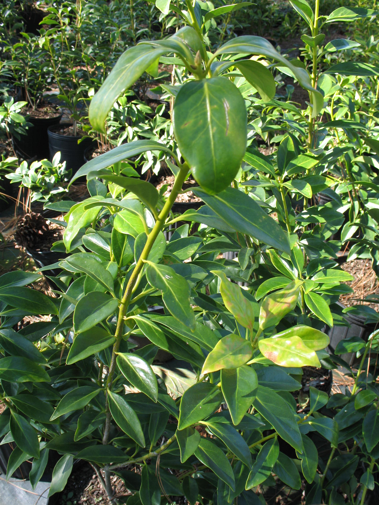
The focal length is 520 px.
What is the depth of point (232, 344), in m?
0.60
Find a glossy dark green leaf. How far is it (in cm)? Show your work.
Pixel: (211, 131)
Endpoints: (206, 79), (217, 192)
Apparent size = √((217 - 206)² + (192 - 79)²) = 114 px
True size ≈ 10.9 cm
Depth = focal length · true size / apparent size = 520 · 10.9 / 114 = 49.7 cm
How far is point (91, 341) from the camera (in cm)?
66.2
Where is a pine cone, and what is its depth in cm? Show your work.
Pixel: (30, 230)
Endpoints: (22, 246), (40, 214)
Apparent size = √((40 - 22)² + (246 - 214)²) = 37 px
True size ≈ 10.5 cm
Depth = focal length · true size / apparent size = 520 · 10.5 / 37 = 147.6 cm
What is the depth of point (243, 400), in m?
0.59
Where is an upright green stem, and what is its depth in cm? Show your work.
Pixel: (133, 280)
Endpoints: (102, 442), (181, 165)
Apparent size = √((181 - 102)² + (442 - 165)²) = 288 px
True size ≈ 35.0 cm
Depth = focal length · true size / apparent size = 520 · 35.0 / 288 = 63.2 cm
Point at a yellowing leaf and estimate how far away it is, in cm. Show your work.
Pixel: (288, 352)
Endpoints: (258, 344), (319, 360)
Apparent size = √((319 - 258)² + (360 - 344)²) = 63 px
True size ≈ 7.1 cm
Depth = focal length · true size / apparent size = 520 · 7.1 / 63 = 58.6 cm
